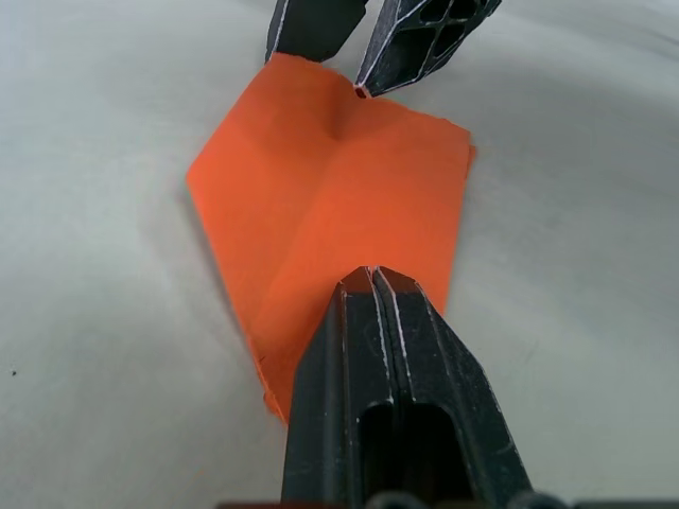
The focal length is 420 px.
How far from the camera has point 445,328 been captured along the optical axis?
0.07m

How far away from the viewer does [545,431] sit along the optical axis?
8.8cm

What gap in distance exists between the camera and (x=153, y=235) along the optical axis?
0.335 feet

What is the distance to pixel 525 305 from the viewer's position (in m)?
0.11

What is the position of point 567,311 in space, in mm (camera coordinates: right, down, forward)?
(60, 15, 108)

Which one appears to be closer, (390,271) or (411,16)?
(390,271)

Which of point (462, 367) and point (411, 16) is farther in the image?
point (411, 16)

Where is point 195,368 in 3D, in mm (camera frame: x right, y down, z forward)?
(-30, 24, 86)

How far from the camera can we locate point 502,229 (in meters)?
0.12

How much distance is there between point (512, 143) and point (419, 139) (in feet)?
0.13

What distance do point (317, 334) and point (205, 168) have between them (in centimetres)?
6.1

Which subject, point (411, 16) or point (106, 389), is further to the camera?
point (411, 16)

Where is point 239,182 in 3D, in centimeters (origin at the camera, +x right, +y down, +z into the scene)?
(-2.7, -1.9, 11.1)

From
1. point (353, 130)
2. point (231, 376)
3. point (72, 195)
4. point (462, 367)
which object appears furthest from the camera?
point (353, 130)

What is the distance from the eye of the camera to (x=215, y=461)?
76mm

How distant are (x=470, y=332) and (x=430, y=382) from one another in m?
0.05

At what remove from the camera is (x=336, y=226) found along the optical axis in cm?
10.9

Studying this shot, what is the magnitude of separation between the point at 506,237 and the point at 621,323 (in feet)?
0.12

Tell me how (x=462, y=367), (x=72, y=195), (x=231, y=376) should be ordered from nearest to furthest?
(x=462, y=367) < (x=231, y=376) < (x=72, y=195)

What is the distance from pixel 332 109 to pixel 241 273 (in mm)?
66

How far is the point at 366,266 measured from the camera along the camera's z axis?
0.331 feet

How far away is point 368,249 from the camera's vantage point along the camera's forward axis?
0.11 meters

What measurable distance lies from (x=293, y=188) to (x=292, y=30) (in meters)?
0.07
